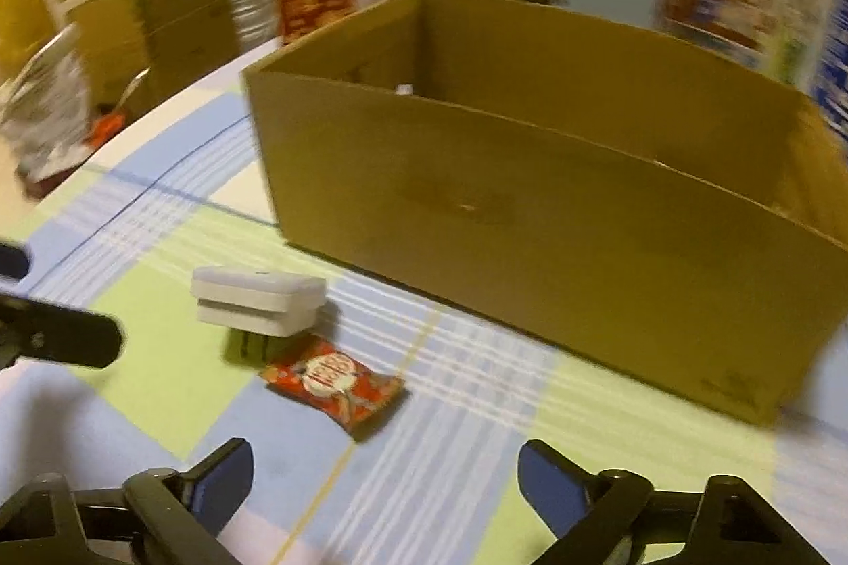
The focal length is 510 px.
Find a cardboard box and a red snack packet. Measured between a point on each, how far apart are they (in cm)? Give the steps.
Cardboard box: at (606, 188), depth ≈ 18.7 cm
Red snack packet: at (316, 375), depth ≈ 24.8 cm
Difference across the image ≈ 14.7 cm
Depth difference = 24.8 - 18.7 = 6.1 cm
Straight-line distance = √(difference across the image² + depth difference²) = √(14.7² + 6.1²) = 15.9 cm
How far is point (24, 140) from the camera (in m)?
0.884
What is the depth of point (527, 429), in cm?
24.1
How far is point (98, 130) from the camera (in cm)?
95.2
